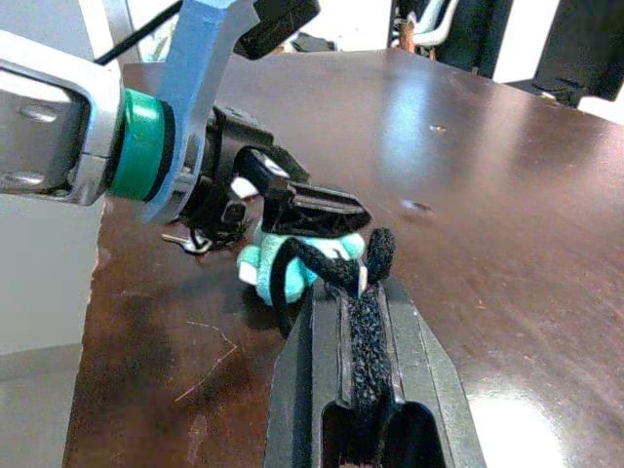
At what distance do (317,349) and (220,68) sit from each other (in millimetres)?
137

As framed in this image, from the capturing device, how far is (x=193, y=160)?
0.182 m

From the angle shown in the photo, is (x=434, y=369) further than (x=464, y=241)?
No

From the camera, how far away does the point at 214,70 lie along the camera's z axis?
0.168m

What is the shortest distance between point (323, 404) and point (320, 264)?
3.8 cm

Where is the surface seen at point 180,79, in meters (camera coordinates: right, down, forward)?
(-0.058, -0.067, 0.175)

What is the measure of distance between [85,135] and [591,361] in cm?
27.6

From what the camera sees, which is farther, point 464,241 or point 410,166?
point 410,166

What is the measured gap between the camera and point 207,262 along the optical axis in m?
0.295

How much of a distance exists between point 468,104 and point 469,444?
0.657 meters

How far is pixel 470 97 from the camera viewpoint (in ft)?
2.189

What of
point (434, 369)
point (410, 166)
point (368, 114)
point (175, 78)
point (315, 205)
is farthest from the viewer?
point (368, 114)

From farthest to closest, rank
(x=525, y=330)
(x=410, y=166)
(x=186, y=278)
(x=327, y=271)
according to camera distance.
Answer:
(x=410, y=166) > (x=186, y=278) > (x=525, y=330) > (x=327, y=271)

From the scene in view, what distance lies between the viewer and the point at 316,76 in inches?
30.53

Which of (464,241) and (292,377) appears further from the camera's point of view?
(464,241)

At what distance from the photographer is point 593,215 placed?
35.1 centimetres

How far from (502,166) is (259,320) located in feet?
1.108

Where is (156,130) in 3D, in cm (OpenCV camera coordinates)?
(-6.8, -4.4, 17.5)

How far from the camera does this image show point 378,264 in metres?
0.094

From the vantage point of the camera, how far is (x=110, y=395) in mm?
204

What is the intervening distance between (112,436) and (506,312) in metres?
0.231

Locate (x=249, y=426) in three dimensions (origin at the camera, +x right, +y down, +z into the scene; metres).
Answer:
(-0.030, 0.094, 0.189)

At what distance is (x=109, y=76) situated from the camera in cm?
16.2
